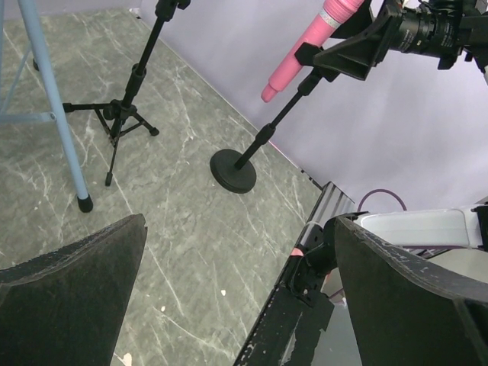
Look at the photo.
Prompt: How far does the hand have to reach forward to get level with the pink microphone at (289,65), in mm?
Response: 392mm

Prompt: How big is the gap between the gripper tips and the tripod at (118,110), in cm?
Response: 44cm

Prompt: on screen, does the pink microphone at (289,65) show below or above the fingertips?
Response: above

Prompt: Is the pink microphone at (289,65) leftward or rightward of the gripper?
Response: right

